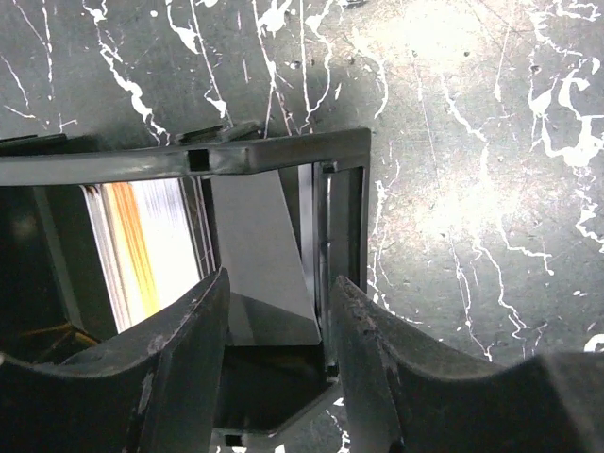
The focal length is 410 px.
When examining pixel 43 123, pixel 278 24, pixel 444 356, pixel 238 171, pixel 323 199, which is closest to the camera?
pixel 444 356

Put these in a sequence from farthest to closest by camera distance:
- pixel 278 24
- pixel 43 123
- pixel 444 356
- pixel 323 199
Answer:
pixel 43 123 > pixel 278 24 > pixel 323 199 > pixel 444 356

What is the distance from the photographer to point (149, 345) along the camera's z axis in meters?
0.079

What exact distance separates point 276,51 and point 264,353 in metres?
0.145

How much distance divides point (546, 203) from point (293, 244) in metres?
0.123

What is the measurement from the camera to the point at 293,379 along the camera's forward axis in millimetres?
194

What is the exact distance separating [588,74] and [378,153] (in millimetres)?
93

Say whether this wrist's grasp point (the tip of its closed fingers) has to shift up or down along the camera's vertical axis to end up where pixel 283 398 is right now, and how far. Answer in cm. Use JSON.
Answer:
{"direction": "down", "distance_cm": 5.9}

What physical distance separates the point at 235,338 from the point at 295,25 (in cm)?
15.0

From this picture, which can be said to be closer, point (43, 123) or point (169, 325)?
point (169, 325)

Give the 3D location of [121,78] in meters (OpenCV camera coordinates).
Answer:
(-0.089, -0.073, 0.197)

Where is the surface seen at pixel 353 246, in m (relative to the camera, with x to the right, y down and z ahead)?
(0.022, 0.009, 0.179)

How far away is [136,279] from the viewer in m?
0.192

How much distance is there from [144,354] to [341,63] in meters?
0.157

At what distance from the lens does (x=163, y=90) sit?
19.7cm

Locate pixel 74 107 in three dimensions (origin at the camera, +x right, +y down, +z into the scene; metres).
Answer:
(-0.117, -0.061, 0.203)

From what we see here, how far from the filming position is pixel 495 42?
17.9 centimetres

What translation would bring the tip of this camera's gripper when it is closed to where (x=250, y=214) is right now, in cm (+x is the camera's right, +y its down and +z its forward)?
(-1.4, -2.4, 3.3)

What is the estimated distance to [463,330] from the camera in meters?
0.223

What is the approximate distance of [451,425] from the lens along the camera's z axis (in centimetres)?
5.0

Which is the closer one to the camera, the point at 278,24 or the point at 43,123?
the point at 278,24

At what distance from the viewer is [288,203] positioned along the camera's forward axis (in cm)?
18.0

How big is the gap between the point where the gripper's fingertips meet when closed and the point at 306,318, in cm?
5.3

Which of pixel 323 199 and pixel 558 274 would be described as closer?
pixel 323 199

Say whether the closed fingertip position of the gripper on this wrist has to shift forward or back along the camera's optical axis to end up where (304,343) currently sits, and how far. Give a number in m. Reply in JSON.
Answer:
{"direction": "forward", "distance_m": 0.050}

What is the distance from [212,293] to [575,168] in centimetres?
17.5

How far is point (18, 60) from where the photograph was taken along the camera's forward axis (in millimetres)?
198
